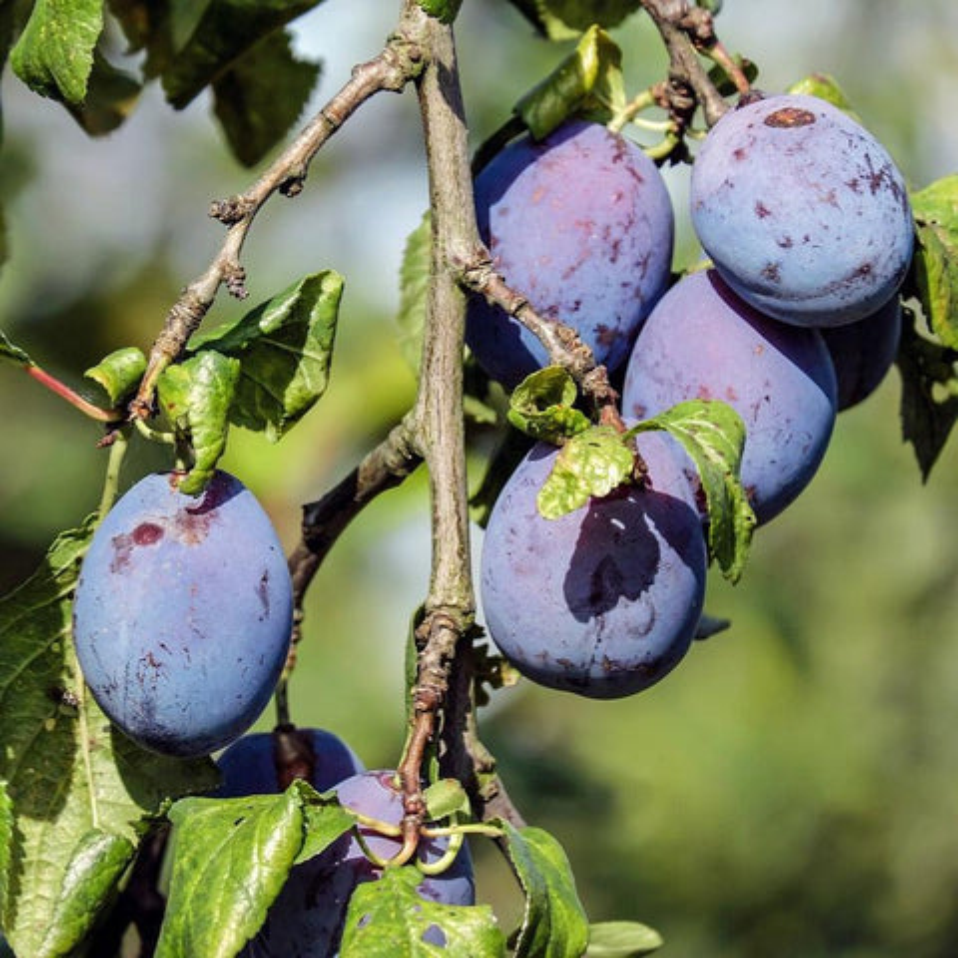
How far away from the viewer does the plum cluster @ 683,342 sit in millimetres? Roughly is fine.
It's 522 mm away.
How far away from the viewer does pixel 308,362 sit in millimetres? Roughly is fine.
It's 500 mm away.
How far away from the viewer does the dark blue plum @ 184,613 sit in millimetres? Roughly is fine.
It's 465 mm away.
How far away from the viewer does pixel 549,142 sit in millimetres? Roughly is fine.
It's 550 mm away.
